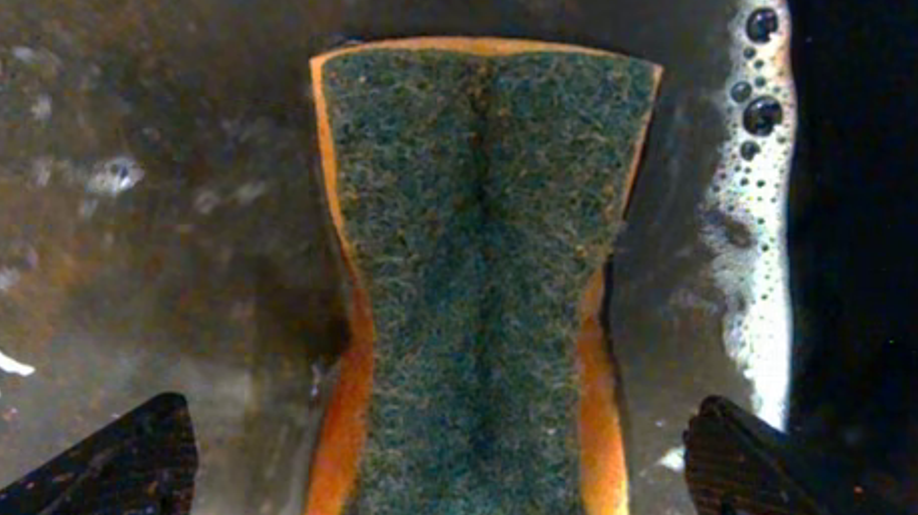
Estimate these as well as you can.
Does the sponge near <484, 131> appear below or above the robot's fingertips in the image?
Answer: above
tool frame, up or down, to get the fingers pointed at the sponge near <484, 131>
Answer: up
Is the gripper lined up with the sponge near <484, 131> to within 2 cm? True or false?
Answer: false
